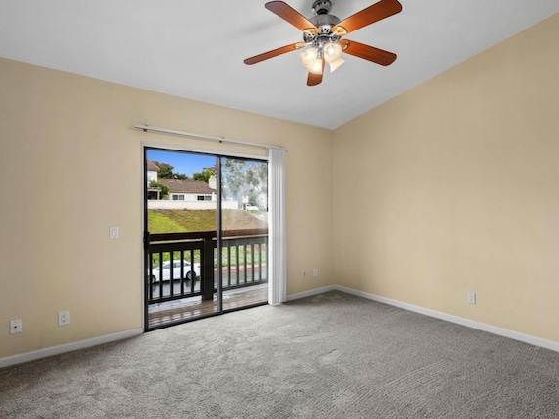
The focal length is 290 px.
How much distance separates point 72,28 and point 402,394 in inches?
148

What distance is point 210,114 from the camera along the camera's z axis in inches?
146

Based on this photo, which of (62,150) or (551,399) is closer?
(551,399)

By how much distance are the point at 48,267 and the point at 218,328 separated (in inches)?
70.0

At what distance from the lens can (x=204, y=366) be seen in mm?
2534

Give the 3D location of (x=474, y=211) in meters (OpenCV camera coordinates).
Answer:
(2.19, 0.03, 3.28)

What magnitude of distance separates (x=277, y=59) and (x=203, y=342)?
9.78ft

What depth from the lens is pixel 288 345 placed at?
2.91 metres

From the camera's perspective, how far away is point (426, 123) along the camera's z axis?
372 centimetres

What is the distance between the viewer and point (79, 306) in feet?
9.43

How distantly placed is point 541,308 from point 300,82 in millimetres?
3401

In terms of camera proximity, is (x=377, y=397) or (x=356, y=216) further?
(x=356, y=216)

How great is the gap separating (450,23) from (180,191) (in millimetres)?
3307

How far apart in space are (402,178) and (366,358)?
241cm

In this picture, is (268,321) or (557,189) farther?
(268,321)

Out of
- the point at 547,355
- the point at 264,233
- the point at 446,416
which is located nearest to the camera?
the point at 446,416

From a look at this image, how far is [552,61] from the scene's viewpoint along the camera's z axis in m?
2.75

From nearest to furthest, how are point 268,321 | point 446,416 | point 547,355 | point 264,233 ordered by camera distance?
point 446,416 → point 547,355 → point 268,321 → point 264,233

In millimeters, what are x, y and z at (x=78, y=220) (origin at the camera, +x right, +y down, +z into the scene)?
(-1958, 110, 2879)

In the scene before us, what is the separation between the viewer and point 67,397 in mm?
2128

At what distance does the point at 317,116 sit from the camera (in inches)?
175

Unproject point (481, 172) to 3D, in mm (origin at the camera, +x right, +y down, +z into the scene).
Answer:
(2221, -405, 3215)

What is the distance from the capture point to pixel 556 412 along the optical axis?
190 centimetres
